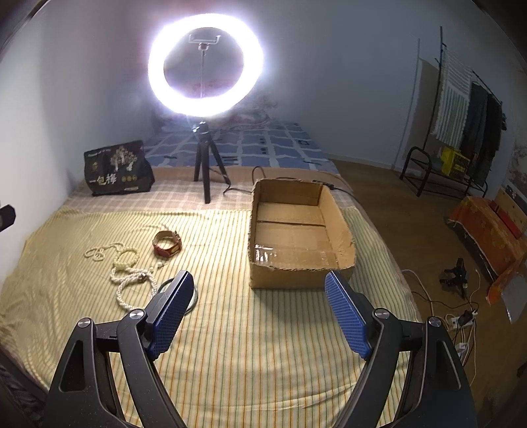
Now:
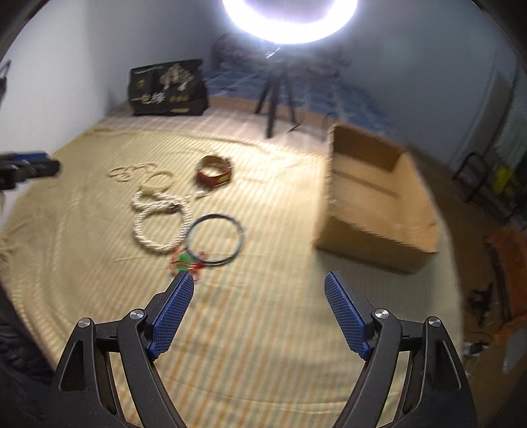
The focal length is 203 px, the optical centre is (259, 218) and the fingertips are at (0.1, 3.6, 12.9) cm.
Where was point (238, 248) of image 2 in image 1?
[194, 300]
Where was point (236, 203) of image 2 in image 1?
[187, 266]
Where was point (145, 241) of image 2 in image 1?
[127, 306]
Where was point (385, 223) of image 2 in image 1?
[311, 253]
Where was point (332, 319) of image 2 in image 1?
[276, 337]
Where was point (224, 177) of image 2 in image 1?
[176, 247]
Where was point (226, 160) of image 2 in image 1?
[175, 233]
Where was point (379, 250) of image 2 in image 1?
[301, 279]
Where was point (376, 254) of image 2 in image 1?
[300, 282]
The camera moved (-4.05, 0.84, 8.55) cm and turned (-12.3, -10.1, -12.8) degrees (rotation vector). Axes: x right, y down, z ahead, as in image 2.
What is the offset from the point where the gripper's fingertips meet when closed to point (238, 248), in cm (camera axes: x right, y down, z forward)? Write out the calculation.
Match in image 1: (194, 300)
Lens distortion: too large to triangulate
Estimated depth: about 23.5 cm
Right of the camera = (x - centre x) * depth / focal length = (238 - 259) * 23.5 / 203 = -2.4 cm
Down from the camera = (y - centre y) * depth / focal length = (248 - 218) * 23.5 / 203 = 3.5 cm
From the fingertips = (right, down, depth) - fingertips = (-2.4, 3.5, 23.5) - (0.1, 3.6, 12.9) = (-2.5, -0.1, 10.6) cm
Between the fingers? no
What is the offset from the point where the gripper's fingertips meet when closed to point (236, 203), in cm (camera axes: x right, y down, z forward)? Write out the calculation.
Match in image 1: (187, 266)
Lens distortion: too large to triangulate
Estimated depth: about 27.7 cm
Right of the camera = (x - centre x) * depth / focal length = (236 - 259) * 27.7 / 203 = -3.1 cm
Down from the camera = (y - centre y) * depth / focal length = (203 - 218) * 27.7 / 203 = -2.0 cm
From the fingertips = (right, down, depth) - fingertips = (-3.1, -2.0, 27.7) - (0.1, 3.6, 12.9) = (-3.2, -5.6, 14.8) cm
Between the fingers? no
